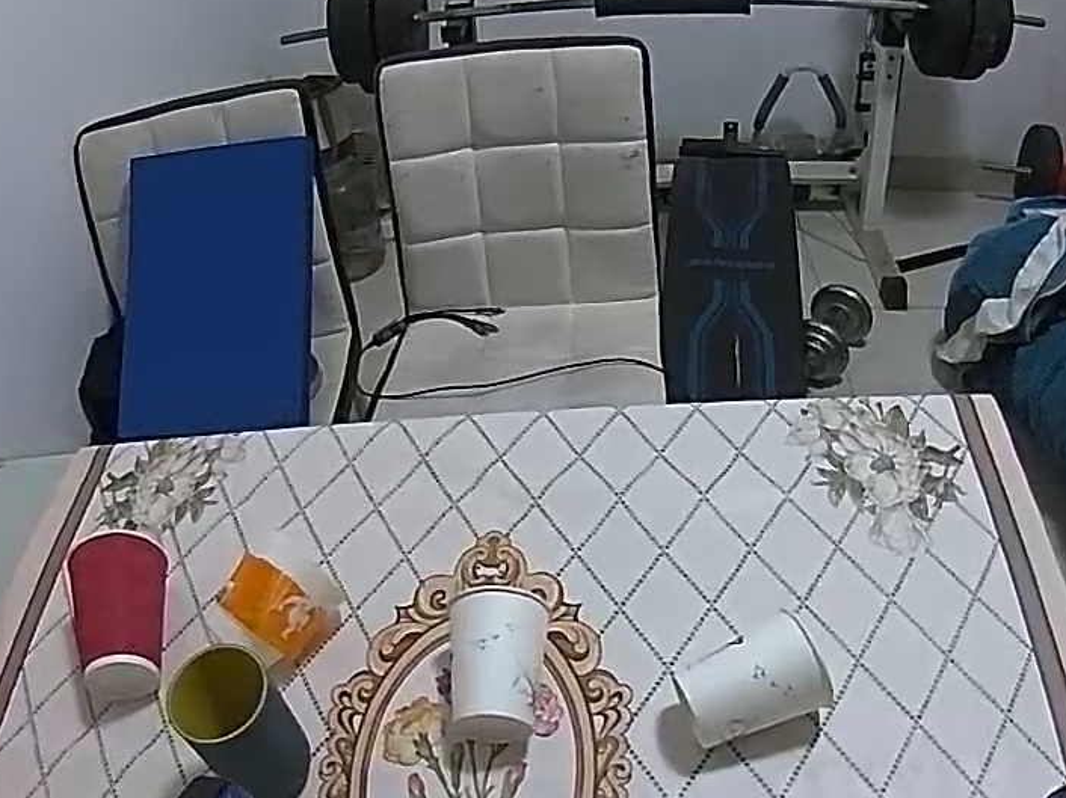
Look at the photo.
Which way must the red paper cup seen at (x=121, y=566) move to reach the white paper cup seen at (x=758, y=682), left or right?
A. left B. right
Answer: B.
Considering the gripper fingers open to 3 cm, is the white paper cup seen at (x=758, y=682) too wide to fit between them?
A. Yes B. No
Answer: A.
